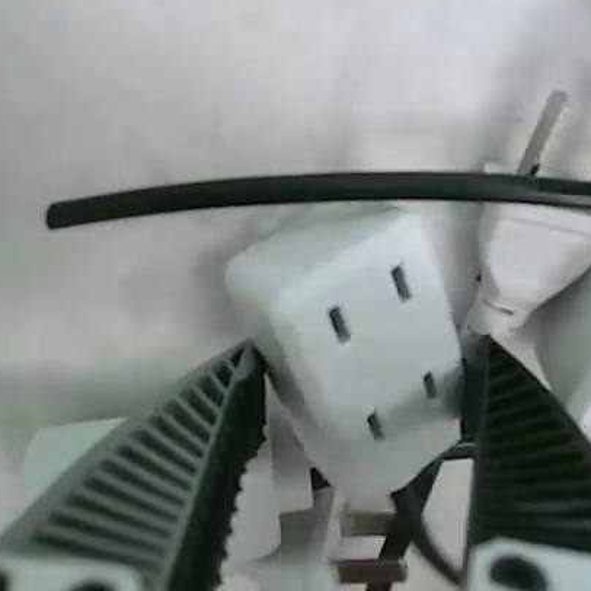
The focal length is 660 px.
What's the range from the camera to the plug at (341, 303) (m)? The estimated depth of the plug at (341, 303) from the camera is 0.107 m.
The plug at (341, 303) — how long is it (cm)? Lengthwise, the plug at (341, 303) comes in at around 5.2 cm.
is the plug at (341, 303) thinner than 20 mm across Nope.
